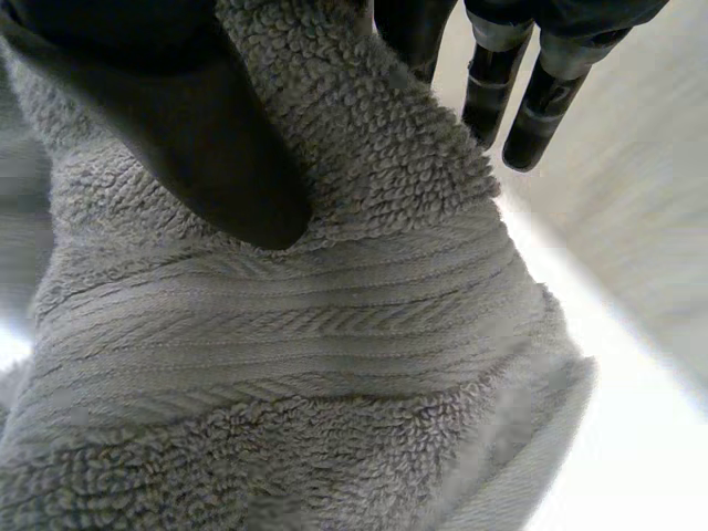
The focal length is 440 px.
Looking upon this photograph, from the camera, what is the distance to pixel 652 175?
0.54 metres

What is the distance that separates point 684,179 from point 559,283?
0.20 metres

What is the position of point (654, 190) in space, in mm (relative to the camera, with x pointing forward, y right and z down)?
(542, 382, -89)

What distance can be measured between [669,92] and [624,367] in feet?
1.14

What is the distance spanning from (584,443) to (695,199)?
32.9 centimetres

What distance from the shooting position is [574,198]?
0.61 meters

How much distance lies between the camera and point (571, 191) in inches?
24.19

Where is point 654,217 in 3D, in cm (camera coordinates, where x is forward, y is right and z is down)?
(54.2, 38.2, -5.6)

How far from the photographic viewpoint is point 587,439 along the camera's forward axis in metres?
0.41

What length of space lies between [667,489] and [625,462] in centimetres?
5.2

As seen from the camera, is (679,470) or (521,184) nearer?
(679,470)

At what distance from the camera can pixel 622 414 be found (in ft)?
1.54

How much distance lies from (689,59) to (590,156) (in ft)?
0.48

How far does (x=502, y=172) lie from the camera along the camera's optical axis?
0.69 meters

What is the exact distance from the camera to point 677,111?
0.52 m

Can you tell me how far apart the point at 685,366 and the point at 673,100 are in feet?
1.06

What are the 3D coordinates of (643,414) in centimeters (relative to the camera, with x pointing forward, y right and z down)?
(49.3, 33.5, 17.4)

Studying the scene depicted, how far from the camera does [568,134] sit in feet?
2.02

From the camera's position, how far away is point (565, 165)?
618 millimetres
